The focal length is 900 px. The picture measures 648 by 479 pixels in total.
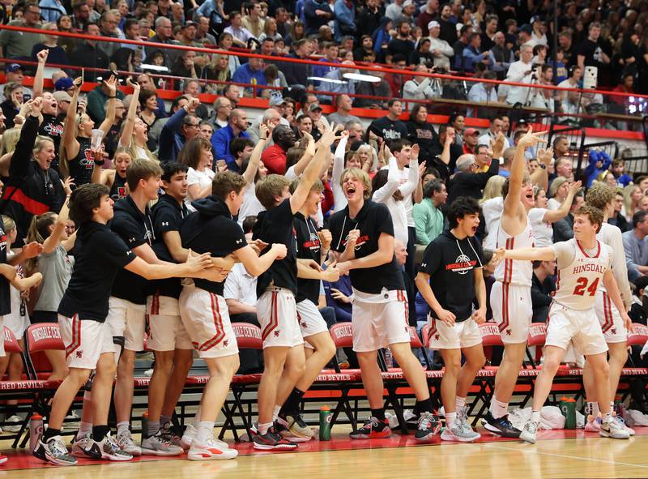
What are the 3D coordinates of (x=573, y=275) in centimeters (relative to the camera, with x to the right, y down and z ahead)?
(222, 32, 805)

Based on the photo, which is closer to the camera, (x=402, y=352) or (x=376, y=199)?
(x=402, y=352)

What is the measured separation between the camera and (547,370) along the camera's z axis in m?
7.78

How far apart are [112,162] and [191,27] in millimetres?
5157

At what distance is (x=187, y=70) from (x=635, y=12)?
13256mm

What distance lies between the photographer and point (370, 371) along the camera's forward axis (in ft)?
25.5

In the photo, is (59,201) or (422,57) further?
(422,57)

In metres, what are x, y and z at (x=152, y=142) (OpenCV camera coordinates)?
(-2.08, -1.18, 10.98)

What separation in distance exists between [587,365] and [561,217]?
185 cm

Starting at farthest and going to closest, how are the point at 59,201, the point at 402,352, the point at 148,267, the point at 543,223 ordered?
the point at 543,223, the point at 59,201, the point at 402,352, the point at 148,267

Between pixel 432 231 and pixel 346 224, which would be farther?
pixel 432 231

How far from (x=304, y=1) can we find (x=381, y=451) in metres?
12.9

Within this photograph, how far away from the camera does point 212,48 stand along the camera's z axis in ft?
46.6

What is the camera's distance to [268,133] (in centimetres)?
1091

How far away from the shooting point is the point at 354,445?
7465 millimetres

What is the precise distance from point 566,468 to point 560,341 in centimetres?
171

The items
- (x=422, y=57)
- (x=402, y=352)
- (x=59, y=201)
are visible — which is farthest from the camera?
(x=422, y=57)

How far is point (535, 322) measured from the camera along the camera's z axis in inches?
381

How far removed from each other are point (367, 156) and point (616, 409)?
4.01 meters

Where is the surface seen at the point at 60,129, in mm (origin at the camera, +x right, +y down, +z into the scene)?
(-2875, -1201, 9867)

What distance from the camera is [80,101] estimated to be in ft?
34.9

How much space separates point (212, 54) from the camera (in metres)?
12.0

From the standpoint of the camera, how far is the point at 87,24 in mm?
12820
